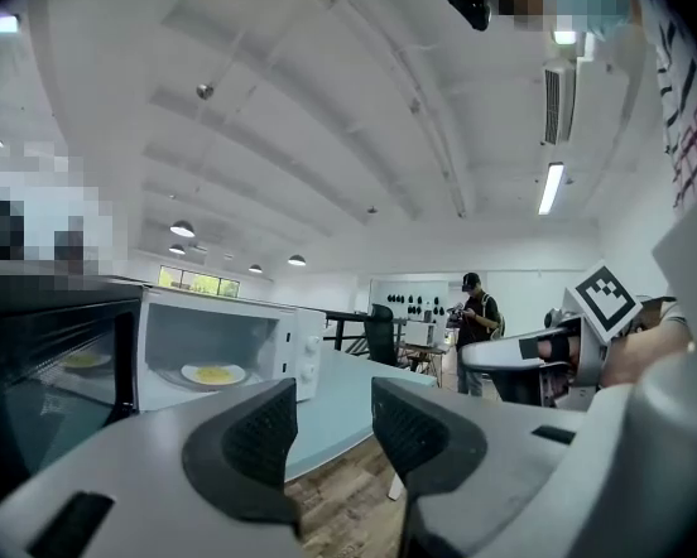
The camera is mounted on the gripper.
Q: How far off is the spot at (x=394, y=400) from whoever took this picture?
[A] 0.3 feet
[B] 0.2 feet
A: A
Q: How far off is the spot at (x=485, y=208) from whoever took this picture?
[A] 12.3 feet
[B] 26.2 feet
[C] 5.8 feet
[D] 2.7 feet
A: A
Q: How far off is the spot at (x=200, y=150) from whoever took this picture?
[A] 4.6 feet
[B] 8.5 feet
A: B
Q: How far off is the spot at (x=422, y=263) from whoever took this picture?
[A] 27.6 feet
[B] 8.3 feet
[C] 4.5 feet
[D] 15.1 feet
A: D
Q: How far off is the spot at (x=383, y=316) from whoever took this picture?
[A] 6.2 feet
[B] 13.1 feet
[C] 2.9 feet
[D] 1.4 feet
A: A
Q: How far off is the spot at (x=282, y=179) from whoever took this picture?
[A] 12.1 feet
[B] 7.4 feet
[C] 4.5 feet
A: A
